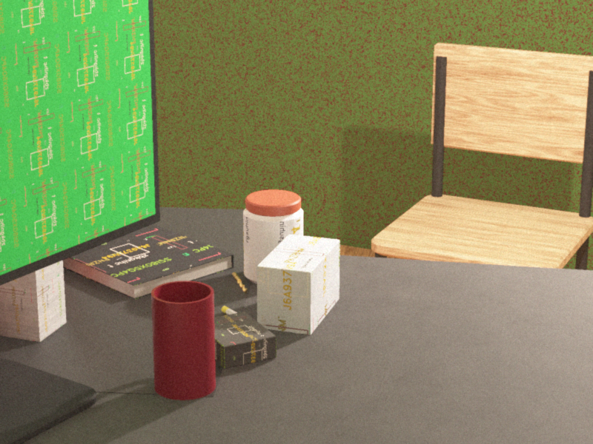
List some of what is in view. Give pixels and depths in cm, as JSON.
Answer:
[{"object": "mug", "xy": [183, 340], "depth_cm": 147.2}, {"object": "jar", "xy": [268, 225], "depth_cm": 178.3}]

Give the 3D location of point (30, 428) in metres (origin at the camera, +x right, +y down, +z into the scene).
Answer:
(-0.272, 0.211, 1.411)

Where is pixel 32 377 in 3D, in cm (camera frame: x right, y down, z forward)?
(-29.2, 17.2, 152.7)

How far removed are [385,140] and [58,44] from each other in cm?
294.8

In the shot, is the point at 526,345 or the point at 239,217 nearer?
the point at 526,345

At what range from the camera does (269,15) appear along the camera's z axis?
14.422 ft

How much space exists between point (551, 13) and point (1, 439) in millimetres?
2932

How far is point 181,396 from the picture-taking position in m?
1.493

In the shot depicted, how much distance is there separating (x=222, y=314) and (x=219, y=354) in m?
0.150

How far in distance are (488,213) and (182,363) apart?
6.539 feet

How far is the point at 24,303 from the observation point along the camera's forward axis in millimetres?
1631

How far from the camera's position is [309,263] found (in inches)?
65.55

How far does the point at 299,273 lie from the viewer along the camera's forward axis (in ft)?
5.390

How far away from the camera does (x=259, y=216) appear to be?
1.788 meters

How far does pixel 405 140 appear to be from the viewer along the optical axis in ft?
14.171

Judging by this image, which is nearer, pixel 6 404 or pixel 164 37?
pixel 6 404

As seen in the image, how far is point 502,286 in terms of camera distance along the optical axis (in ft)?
5.970
